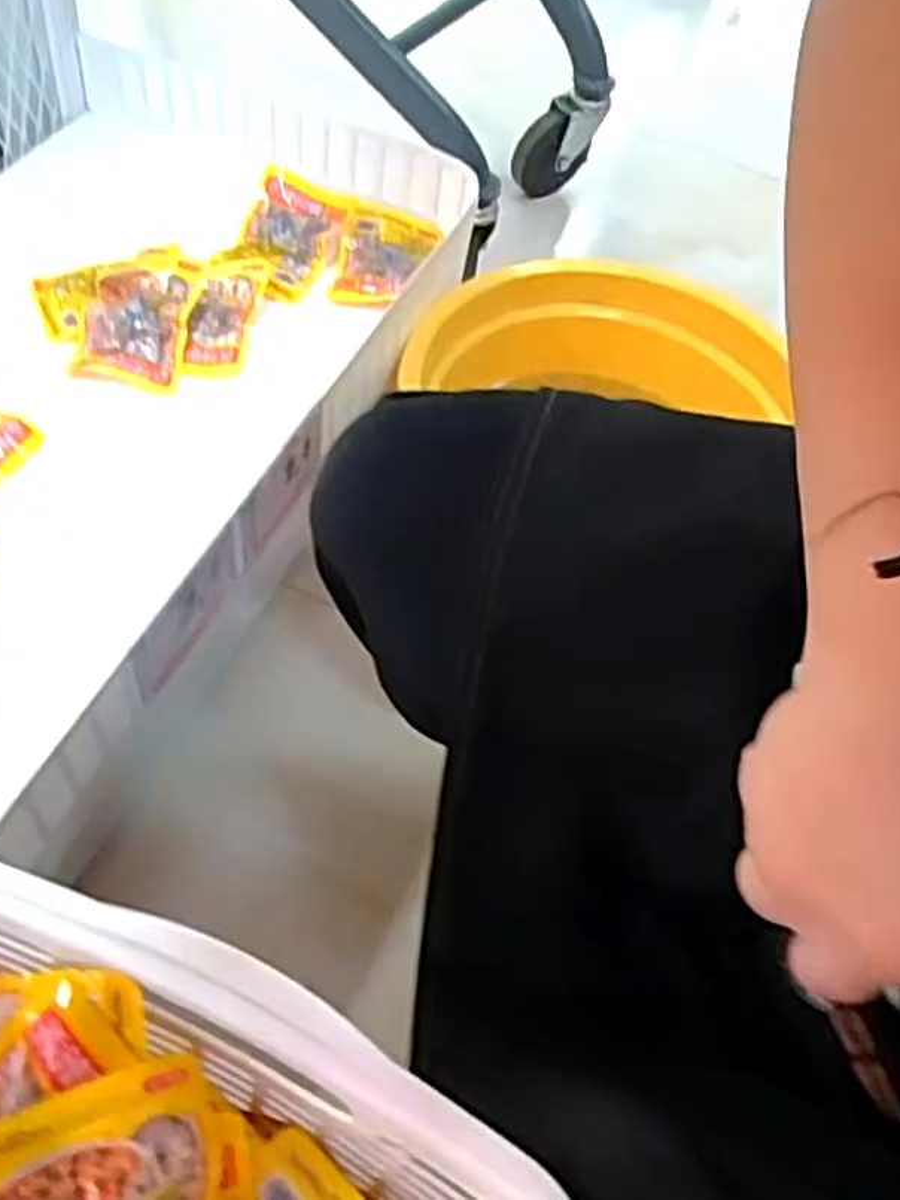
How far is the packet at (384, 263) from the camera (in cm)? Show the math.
Opposite edges: (393, 209), (368, 308)
Real size ~ 8.5 cm
Size in the image = sqrt((393 - 368)**2 + (308 - 209)**2) = 102 px
Focal length ~ 960 px
Depth = focal length * real size / size in the image = 960 * 8.5 / 102 = 80.0 cm
